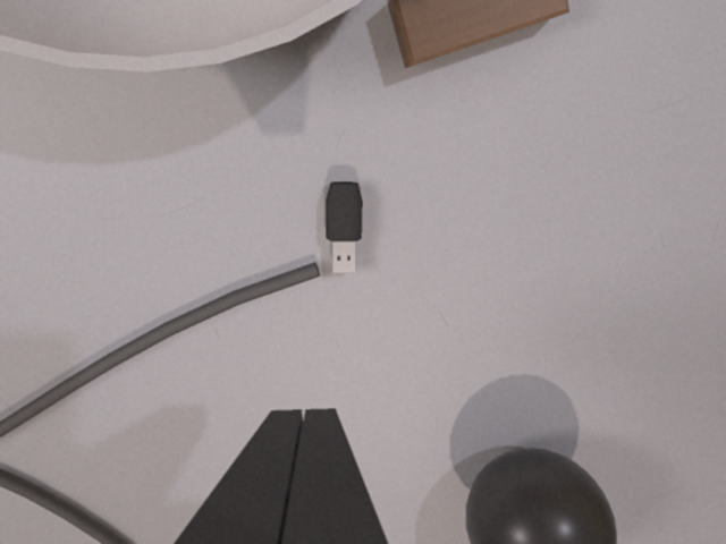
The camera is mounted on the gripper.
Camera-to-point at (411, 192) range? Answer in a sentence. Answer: The camera depth at the point at (411, 192) is 18.5 centimeters.
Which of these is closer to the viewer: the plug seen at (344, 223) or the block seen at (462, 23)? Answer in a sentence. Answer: When the plug seen at (344, 223) and the block seen at (462, 23) are compared by distance to the camera, the closer is the block.
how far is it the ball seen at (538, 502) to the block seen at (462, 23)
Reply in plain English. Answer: Straight-line distance, the ball seen at (538, 502) to the block seen at (462, 23): 16.4 centimeters.
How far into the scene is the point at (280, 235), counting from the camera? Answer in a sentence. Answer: The distance from the camera to the point at (280, 235) is 18.7 centimeters.
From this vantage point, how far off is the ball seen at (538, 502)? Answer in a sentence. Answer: Looking through the camera, the ball seen at (538, 502) is about 18.2 centimeters away.
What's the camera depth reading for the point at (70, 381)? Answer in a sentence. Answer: From the lens, the point at (70, 381) is about 19.6 centimeters away.
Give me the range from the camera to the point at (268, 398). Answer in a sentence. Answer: The point at (268, 398) is at a depth of 20.9 centimeters.
